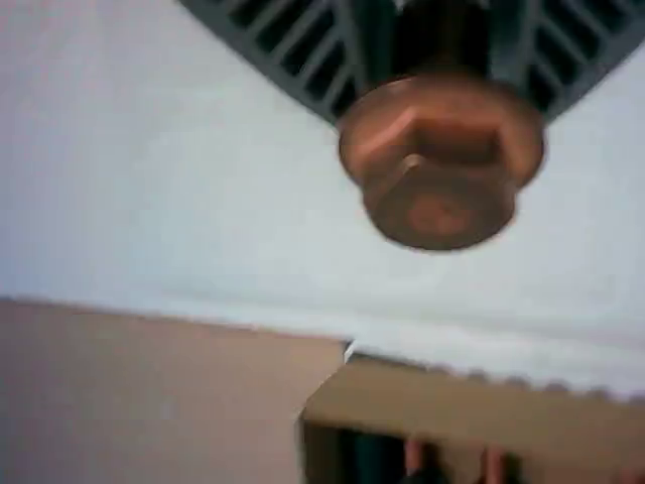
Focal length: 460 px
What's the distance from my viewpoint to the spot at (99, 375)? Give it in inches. The depth is 10.5 in.
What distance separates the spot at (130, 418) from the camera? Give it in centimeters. 26.7 cm from the camera.
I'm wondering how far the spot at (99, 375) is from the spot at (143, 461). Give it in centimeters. I'd say 5.5 cm.
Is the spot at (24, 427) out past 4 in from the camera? yes
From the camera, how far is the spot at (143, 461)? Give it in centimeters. The spot at (143, 461) sits about 26.3 cm away.
